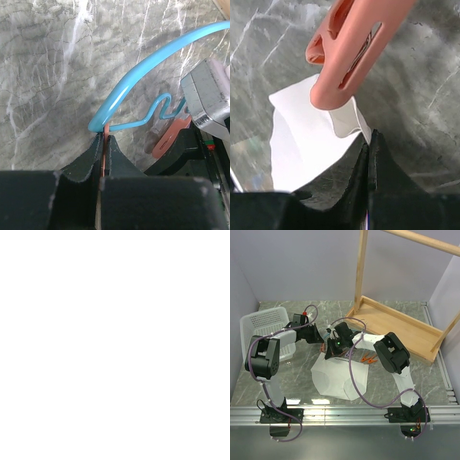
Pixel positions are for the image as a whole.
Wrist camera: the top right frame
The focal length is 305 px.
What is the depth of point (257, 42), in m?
0.218
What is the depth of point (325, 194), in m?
0.075
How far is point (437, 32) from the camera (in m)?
0.114
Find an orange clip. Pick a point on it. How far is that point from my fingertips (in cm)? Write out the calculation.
Where the fingertips would meet: pixel (370, 138), depth ≈ 14.9 cm
Orange clip: pixel (360, 41), depth ≈ 8.6 cm
Forward = object depth − fingertip depth = 8.6 − 14.9 = -6.3 cm
Right of the fingertips ≈ -0.1 cm
Down from the fingertips ≈ -3.5 cm
Straight-line distance = √(forward² + right² + down²) = √((-6.3)² + (-0.1)² + (-3.5)²) = 7.2 cm
